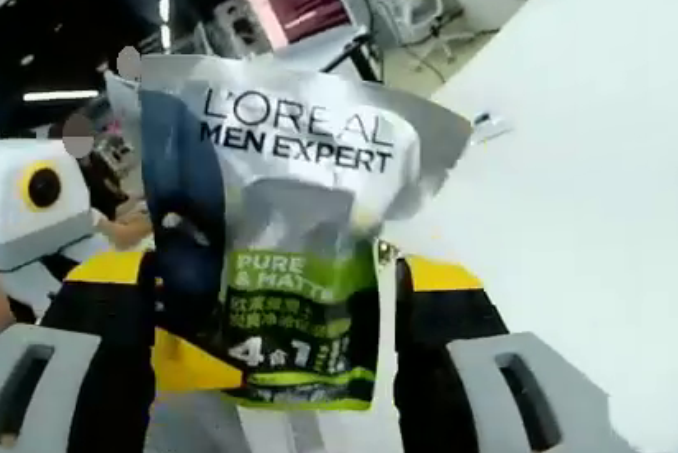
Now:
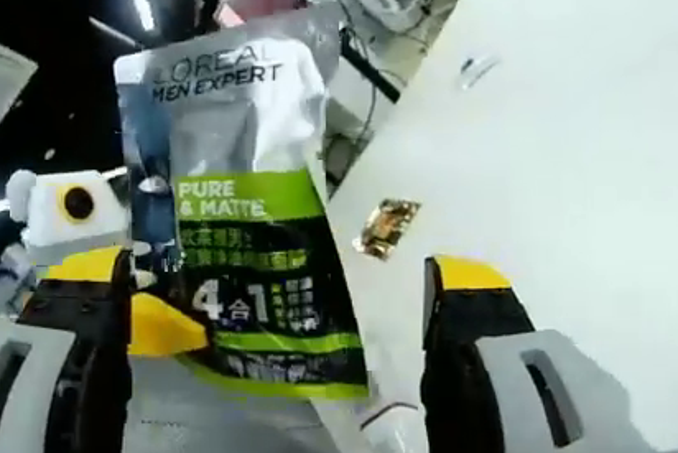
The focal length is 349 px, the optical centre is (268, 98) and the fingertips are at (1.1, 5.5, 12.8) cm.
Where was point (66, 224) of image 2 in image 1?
[27, 212]
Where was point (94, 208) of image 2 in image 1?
[61, 192]
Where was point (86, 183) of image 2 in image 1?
[55, 162]
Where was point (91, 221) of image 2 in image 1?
[55, 207]
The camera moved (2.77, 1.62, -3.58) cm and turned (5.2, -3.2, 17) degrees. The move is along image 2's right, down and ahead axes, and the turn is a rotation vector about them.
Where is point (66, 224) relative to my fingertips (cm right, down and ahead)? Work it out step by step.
Same point in image 1: (27, 212)
Lens distortion: too large to triangulate
Depth by eye: about 18.7 cm
Right of the camera: about -13.1 cm
Down from the camera: about 8.1 cm
From the fingertips = (right, down, depth) - fingertips = (-13.1, 8.1, 18.7) - (1.1, 5.5, 12.8) = (-14.2, 2.6, 5.9) cm
Is that point where the fingertips would close? no
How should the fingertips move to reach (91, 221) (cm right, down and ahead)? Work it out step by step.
Same point in image 1: (55, 207)
Lens distortion: too large to triangulate
Depth by eye: about 20.0 cm
Right of the camera: about -11.8 cm
Down from the camera: about 8.2 cm
From the fingertips = (right, down, depth) - fingertips = (-11.8, 8.2, 20.0) - (1.1, 5.5, 12.8) = (-12.9, 2.7, 7.2) cm
Is that point where the fingertips would close? no
